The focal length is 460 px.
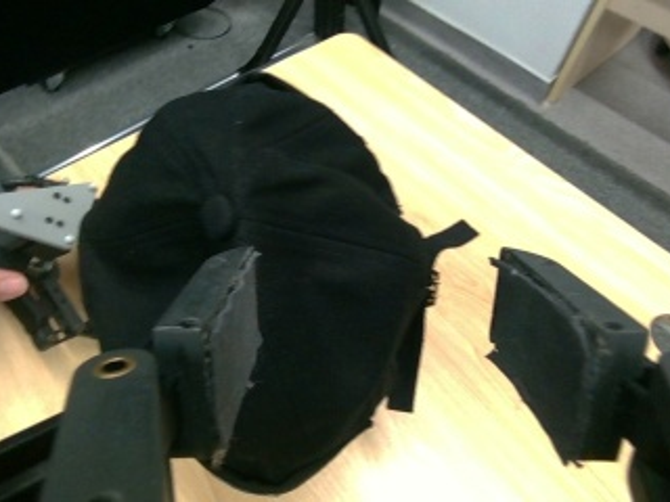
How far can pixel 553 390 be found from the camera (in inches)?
3.15

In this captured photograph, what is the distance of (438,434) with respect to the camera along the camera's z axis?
364mm

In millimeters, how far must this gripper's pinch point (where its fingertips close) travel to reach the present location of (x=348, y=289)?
76

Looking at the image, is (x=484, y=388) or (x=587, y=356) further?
(x=484, y=388)

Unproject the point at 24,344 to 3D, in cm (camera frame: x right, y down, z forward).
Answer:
(-27.1, 8.1, 39.5)

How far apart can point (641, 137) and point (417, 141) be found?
126.7cm

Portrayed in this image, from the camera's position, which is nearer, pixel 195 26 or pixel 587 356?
pixel 587 356

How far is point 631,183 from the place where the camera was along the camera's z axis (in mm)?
1327

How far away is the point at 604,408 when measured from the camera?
0.07 meters

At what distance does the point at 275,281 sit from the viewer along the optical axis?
0.17 m

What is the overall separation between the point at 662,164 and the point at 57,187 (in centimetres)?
160.3

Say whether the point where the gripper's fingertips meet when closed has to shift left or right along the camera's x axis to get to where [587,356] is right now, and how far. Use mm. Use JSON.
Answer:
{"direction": "right", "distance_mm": 30}

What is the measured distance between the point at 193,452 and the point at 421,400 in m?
0.33

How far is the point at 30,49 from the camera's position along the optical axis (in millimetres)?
1296

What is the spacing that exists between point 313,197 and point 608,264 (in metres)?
0.41

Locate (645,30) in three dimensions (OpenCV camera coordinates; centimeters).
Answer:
(120.6, -85.8, 174.8)

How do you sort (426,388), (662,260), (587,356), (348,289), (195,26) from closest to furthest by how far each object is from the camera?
(587,356) < (348,289) < (426,388) < (662,260) < (195,26)

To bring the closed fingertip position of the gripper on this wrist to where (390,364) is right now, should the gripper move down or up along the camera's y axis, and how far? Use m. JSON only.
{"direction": "down", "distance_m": 0.046}

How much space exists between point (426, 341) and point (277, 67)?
1.361ft

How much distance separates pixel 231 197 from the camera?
0.16 meters

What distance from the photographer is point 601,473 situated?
354mm

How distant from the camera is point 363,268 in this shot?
0.19 metres

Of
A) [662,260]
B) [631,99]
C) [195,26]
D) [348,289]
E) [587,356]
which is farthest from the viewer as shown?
[195,26]

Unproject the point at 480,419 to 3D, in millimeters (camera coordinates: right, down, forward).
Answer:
(119, 138, 372)

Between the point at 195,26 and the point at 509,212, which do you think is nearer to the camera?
the point at 509,212

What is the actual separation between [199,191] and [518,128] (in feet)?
4.79

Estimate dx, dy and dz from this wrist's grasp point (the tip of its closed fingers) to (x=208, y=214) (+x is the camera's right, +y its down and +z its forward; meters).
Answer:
(-0.054, -0.019, 0.049)
